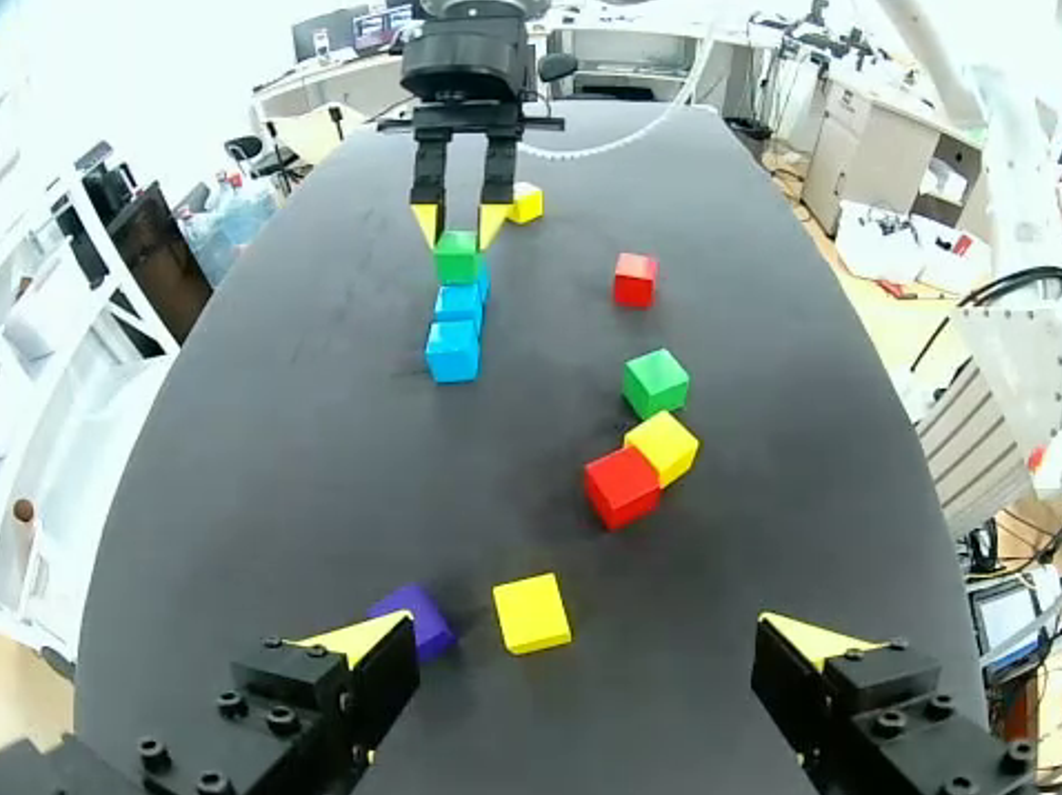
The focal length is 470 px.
How wide does the yellow cube located at column 529, row 605 measure, in cm? Reply in plain English. Answer: It's about 3 centimeters across.
Estimate the distance that separates the purple cube located at column 432, row 629 and the green cube located at column 654, row 378. Answer in cm. Reply in plain English. Answer: Looks like 19 centimeters.
